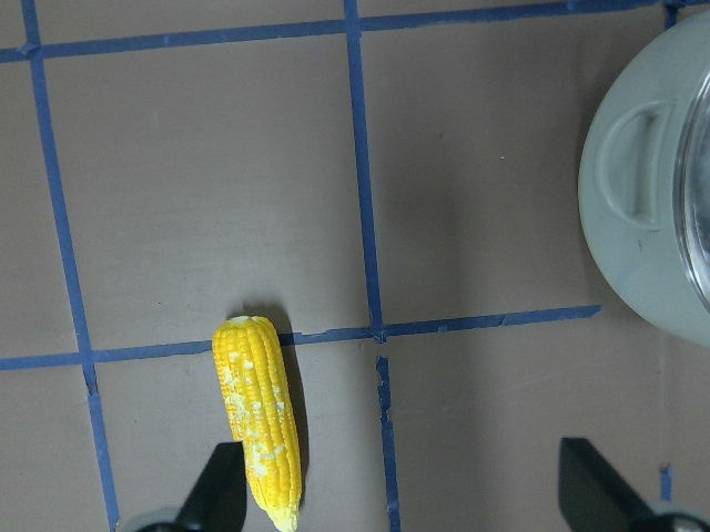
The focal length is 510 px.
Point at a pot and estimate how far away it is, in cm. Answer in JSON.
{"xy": [643, 222], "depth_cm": 28.7}
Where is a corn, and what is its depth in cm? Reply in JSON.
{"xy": [257, 416], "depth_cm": 37.9}
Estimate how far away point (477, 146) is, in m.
0.400
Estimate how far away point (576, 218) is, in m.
0.410
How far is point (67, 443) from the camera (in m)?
0.427
